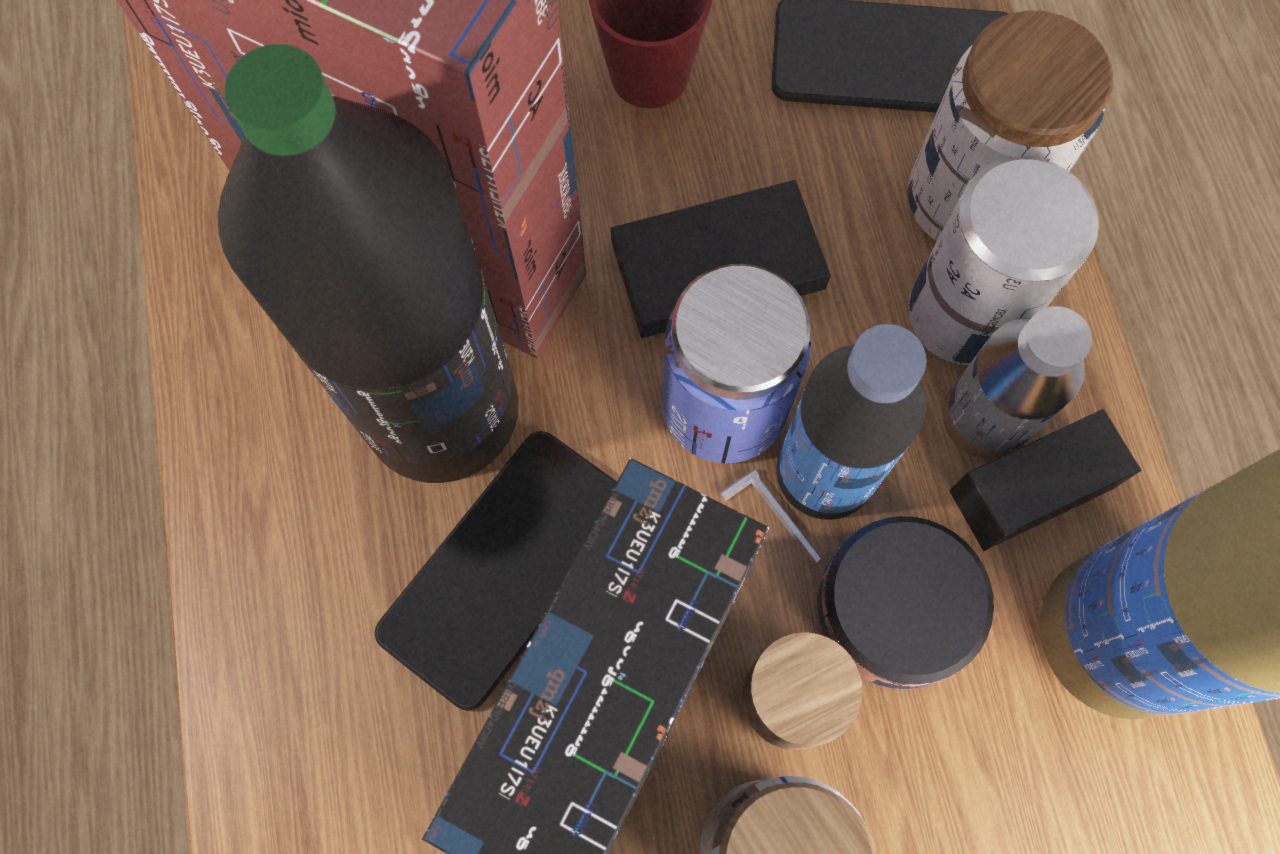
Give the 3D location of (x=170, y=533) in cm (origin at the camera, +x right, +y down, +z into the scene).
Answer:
(-25.4, 5.8, 63.6)

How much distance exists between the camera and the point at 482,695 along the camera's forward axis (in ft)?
1.98

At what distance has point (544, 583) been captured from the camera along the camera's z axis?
619 millimetres

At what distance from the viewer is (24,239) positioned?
173.2 centimetres

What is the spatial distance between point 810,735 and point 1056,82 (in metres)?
0.33

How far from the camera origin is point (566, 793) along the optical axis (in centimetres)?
41.4

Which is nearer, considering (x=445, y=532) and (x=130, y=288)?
(x=445, y=532)

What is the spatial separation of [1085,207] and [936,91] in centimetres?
18.2

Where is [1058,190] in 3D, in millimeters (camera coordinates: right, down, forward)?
(199, -113, 561)

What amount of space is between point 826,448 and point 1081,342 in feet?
0.42

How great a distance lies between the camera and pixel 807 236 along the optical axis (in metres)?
0.67

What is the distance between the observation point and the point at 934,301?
0.62m

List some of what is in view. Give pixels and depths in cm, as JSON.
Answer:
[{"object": "can", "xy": [906, 602], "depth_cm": 58.9}, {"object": "phone", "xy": [870, 52], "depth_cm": 71.7}]

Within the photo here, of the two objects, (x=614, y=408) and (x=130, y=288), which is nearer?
(x=614, y=408)

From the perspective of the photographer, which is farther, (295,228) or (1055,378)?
(1055,378)

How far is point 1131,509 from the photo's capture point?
0.64 m

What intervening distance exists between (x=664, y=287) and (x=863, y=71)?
0.19 metres

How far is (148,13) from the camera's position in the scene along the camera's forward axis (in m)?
0.49
